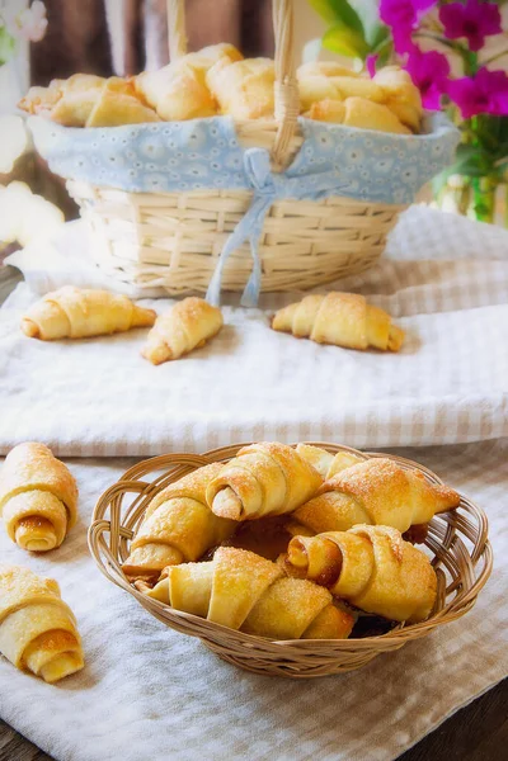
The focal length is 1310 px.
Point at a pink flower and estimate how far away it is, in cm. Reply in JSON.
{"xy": [429, 75], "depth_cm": 110.7}
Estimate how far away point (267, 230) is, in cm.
92.8
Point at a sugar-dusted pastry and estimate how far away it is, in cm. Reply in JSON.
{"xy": [254, 598], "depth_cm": 59.6}
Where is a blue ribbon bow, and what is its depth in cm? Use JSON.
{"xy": [257, 216], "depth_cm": 91.2}
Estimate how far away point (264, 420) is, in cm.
78.4
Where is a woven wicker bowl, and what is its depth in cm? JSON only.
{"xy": [291, 657], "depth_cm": 58.8}
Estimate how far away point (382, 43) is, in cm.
121.4
